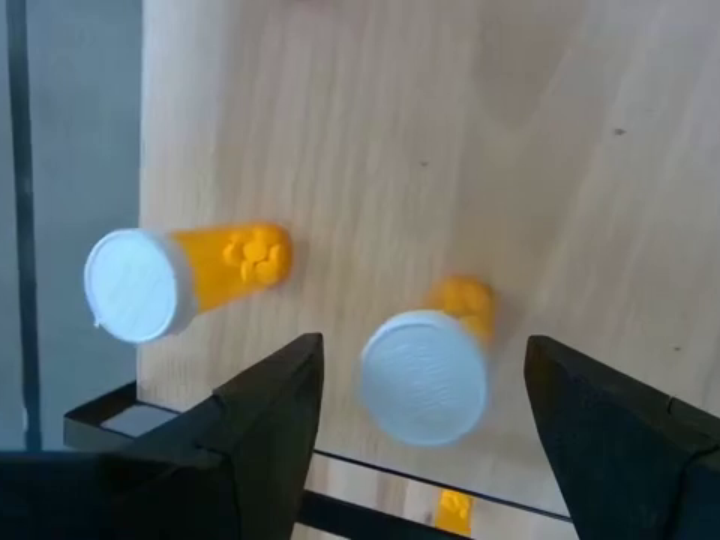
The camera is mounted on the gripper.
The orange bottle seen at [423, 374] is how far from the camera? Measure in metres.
It's about 0.090 m away.
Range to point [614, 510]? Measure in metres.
Looks like 0.071 m.
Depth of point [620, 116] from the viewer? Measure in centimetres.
Point [620, 116] sits about 12.3 cm away.
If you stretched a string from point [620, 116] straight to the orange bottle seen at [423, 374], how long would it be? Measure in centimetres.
Close to 8.8 cm.
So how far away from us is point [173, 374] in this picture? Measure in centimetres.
Close to 19.0 cm.
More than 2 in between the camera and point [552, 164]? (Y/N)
Y
